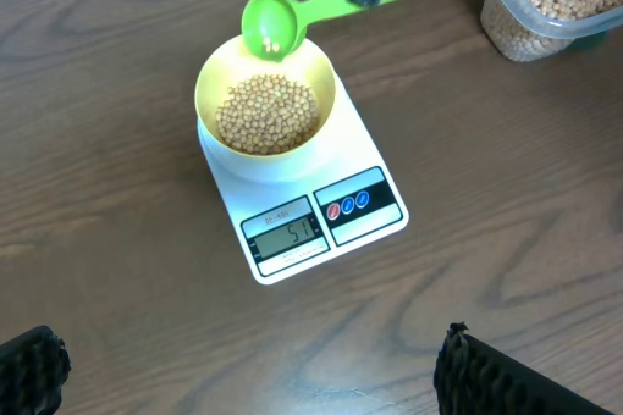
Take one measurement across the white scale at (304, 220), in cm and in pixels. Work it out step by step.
Physical size ≈ 15.1 cm
Opposite edges: (227, 208), (377, 148)
Size in the image = √((377 - 227)² + (208 - 148)²) = 162 px
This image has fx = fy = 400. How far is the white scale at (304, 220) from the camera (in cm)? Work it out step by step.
Depth = focal length · physical size / size in the image = 400 · 15.1 / 162 = 37.3 cm
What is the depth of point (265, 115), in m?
0.362
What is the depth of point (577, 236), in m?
0.356
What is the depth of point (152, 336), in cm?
36.7
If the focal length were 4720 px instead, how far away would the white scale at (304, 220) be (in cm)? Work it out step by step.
Depth = focal length · physical size / size in the image = 4720 · 15.1 / 162 = 440.0 cm
